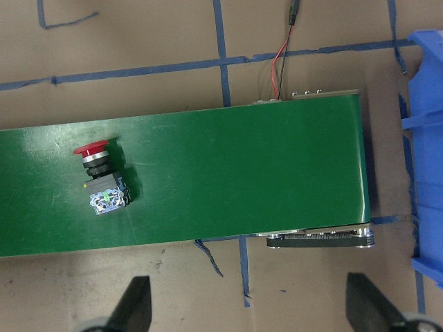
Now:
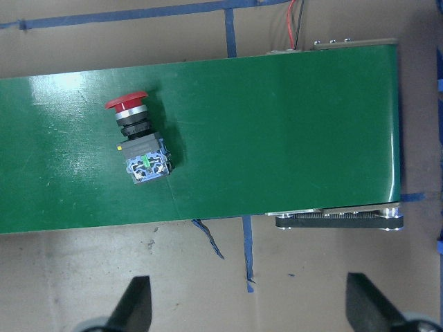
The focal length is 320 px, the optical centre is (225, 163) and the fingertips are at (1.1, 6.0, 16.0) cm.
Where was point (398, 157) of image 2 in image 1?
[366, 185]
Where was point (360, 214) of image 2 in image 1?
[338, 234]
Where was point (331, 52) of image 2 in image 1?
[305, 101]
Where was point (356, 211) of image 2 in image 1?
[334, 231]
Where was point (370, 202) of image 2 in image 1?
[343, 223]
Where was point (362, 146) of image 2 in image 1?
[334, 176]
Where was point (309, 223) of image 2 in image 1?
[295, 243]
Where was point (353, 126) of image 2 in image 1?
[326, 160]
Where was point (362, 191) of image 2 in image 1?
[337, 214]
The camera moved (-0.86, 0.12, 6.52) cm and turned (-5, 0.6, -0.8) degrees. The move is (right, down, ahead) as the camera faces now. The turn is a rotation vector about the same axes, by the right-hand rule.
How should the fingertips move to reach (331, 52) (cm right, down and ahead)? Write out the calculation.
In image 1: (305, 101)
Lens distortion: small
Without the rotation = (305, 101) rotated by (5, -0.6, 0.8) degrees = (304, 73)
Disparity in x = 304 - 331 = -27 px
Pixels from centre = 304 - 225 = 79 px
Depth = (focal length × move right - pixels from centre × move ahead) / disparity = (320 × (-0.86) - 79 × 6.52) / (-27) = (-275.2 - 515.08) / (-27) = -790.28 / (-27) = 29.3 cm
Right of the camera = (x - centre x) × depth / focal length = (331 - 225) × 29.3 / 320 = 9.7 cm
Down from the camera = (y - centre y) × depth / focal length = (52 - 163) × 29.3 / 320 = -10.2 cm
From the fingertips = (right, down, depth) - fingertips = (9.7, -10.2, 29.3) - (1.1, 6.0, 16.0) = (8.6, -16.2, 13.3) cm
Would the fingertips close on that exact spot? no
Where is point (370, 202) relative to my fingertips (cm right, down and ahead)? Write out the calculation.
In image 1: (343, 223)
Lens distortion: small
Without the rotation = (343, 223) rotated by (5, -0.6, 0.8) degrees = (337, 196)
Disparity in x = 337 - 370 = -33 px
Pixels from centre = 337 - 225 = 112 px
Depth = (focal length × move right - pixels from centre × move ahead) / disparity = (320 × (-0.86) - 112 × 6.52) / (-33) = (-275.2 - 730.24) / (-33) = -1005.44 / (-33) = 30.5 cm
Right of the camera = (x - centre x) × depth / focal length = (370 - 225) × 30.5 / 320 = 13.8 cm
Down from the camera = (y - centre y) × depth / focal length = (202 - 163) × 30.5 / 320 = 3.7 cm
From the fingertips = (right, down, depth) - fingertips = (13.8, 3.7, 30.5) - (1.1, 6.0, 16.0) = (12.7, -2.3, 14.5) cm
Would the fingertips close on that exact spot? no
